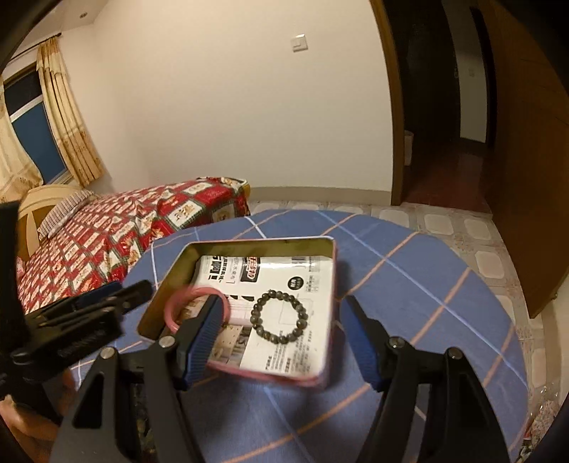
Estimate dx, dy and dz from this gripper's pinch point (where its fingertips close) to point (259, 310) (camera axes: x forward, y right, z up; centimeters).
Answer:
(10.3, -2.2, -3.8)

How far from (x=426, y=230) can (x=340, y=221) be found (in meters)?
1.060

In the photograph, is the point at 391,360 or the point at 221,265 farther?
the point at 221,265

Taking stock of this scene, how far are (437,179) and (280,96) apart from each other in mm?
1396

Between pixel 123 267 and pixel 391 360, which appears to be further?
pixel 123 267

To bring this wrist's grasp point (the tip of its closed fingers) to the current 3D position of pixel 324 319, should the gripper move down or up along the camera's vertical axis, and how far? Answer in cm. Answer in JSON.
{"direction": "down", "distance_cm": 3.9}

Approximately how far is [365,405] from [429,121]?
2906 millimetres

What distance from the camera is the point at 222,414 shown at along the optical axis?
15.1cm

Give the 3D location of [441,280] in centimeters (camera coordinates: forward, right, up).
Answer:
(18.7, 17.9, -4.0)

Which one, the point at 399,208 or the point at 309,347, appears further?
the point at 399,208

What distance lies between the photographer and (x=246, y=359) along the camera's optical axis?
19.2cm

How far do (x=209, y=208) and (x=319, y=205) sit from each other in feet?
3.557

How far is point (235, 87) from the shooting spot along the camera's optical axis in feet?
3.600

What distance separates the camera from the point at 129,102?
1.356 meters

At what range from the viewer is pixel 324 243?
23.8 cm

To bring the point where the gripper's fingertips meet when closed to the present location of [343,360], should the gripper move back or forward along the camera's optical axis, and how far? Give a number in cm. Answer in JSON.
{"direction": "forward", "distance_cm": 4.1}

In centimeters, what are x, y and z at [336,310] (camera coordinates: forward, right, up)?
(21.0, 6.0, -6.8)

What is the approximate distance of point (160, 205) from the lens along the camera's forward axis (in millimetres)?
519

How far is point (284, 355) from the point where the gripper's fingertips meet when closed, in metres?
0.090

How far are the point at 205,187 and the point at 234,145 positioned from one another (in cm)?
99.1

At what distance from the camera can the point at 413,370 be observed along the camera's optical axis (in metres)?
0.052

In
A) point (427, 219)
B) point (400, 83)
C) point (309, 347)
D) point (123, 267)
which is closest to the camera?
point (309, 347)

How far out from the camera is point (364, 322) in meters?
0.083

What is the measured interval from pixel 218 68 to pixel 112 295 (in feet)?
4.864

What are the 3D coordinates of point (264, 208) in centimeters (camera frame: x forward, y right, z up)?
(159.4, -10.0, 26.0)

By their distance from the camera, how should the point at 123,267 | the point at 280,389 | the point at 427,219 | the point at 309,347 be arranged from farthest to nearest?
1. the point at 427,219
2. the point at 123,267
3. the point at 309,347
4. the point at 280,389

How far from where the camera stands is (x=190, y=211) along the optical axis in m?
0.477
